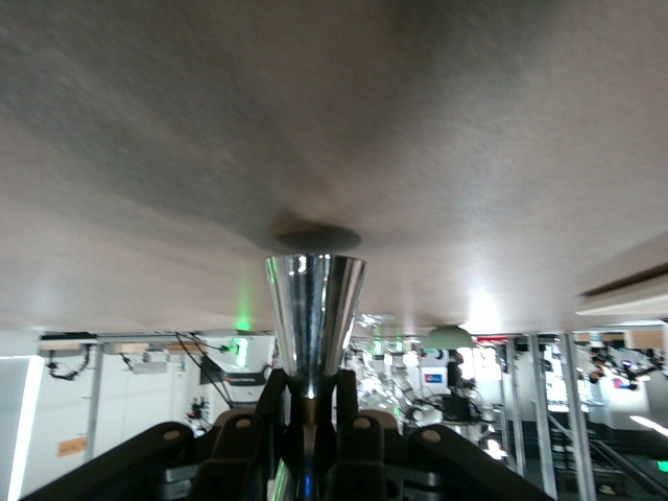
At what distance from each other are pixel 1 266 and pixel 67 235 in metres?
0.079

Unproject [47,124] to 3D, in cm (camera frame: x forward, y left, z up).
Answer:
(6.8, 4.9, 2.2)

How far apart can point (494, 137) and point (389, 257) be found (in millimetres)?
105

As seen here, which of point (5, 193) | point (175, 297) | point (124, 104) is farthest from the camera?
point (175, 297)

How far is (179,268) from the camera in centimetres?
19.6

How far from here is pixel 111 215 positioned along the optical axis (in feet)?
0.379

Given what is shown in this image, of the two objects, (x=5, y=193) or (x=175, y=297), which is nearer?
(x=5, y=193)

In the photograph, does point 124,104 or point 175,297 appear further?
point 175,297

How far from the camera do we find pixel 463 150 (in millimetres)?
81

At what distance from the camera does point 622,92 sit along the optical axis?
0.062m

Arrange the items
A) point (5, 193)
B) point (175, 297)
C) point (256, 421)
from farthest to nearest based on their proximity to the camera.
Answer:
point (175, 297)
point (256, 421)
point (5, 193)

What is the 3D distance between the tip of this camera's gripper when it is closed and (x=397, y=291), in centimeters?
14.9

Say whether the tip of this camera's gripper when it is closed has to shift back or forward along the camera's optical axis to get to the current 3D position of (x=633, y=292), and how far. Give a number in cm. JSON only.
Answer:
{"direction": "forward", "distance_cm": 9.5}

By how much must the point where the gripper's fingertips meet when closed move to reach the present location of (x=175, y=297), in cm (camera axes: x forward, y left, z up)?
(14.4, 11.3, 2.9)

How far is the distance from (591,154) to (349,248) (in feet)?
0.308

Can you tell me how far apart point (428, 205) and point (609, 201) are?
5.1cm

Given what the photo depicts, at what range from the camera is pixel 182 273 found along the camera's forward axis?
0.685 ft

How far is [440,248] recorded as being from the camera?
0.545 feet

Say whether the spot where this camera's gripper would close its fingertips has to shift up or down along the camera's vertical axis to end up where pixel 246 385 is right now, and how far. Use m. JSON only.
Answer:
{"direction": "down", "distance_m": 0.299}

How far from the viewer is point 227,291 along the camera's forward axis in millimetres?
280

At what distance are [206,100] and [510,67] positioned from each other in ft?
0.149

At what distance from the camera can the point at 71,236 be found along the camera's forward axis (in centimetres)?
13.6

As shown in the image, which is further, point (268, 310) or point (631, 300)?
point (268, 310)

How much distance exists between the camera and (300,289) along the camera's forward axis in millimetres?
134

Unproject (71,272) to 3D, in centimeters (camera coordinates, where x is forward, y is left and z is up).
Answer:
(20.0, 13.2, -0.9)

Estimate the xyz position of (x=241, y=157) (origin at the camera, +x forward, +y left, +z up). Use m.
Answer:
(0.082, 0.019, 0.020)

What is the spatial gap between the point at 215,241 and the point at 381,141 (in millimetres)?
88
